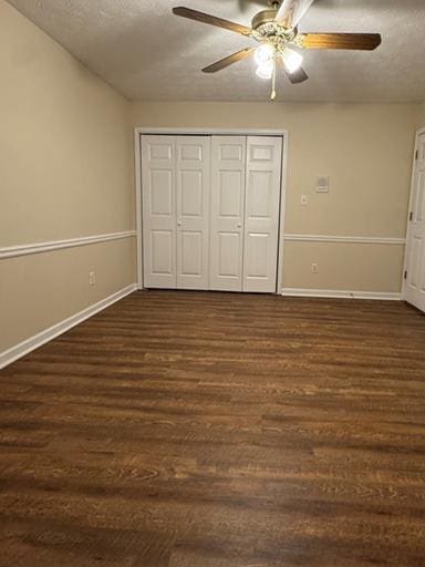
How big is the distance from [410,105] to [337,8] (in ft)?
7.43

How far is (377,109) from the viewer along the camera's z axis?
3637 millimetres

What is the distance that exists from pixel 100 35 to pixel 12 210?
4.89 feet

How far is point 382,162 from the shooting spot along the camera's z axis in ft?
12.3

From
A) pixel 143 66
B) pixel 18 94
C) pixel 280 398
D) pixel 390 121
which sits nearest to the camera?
pixel 280 398

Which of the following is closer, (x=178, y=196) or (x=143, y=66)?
(x=143, y=66)

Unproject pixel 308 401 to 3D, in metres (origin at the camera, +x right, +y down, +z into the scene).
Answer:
(0.57, 0.68, 1.94)

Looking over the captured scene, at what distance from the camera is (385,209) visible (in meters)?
3.86

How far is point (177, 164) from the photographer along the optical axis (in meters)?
4.17

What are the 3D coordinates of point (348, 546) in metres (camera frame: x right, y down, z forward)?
(0.46, 0.87, 1.12)

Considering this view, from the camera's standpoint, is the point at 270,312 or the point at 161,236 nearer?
the point at 270,312

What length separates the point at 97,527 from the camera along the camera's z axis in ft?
4.13

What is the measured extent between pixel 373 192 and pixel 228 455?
3534 millimetres

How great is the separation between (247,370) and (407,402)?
1.01 m

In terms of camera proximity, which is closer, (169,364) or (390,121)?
(169,364)

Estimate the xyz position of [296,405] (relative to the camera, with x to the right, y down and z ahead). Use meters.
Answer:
(0.49, 0.69, 1.90)

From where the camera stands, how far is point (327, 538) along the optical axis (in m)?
1.15

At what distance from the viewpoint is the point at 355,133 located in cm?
373

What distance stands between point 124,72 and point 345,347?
10.8 feet

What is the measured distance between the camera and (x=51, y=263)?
293cm

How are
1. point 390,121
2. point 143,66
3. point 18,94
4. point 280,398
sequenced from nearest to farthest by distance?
1. point 280,398
2. point 18,94
3. point 143,66
4. point 390,121

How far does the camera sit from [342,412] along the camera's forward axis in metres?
1.83

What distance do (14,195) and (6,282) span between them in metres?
0.62
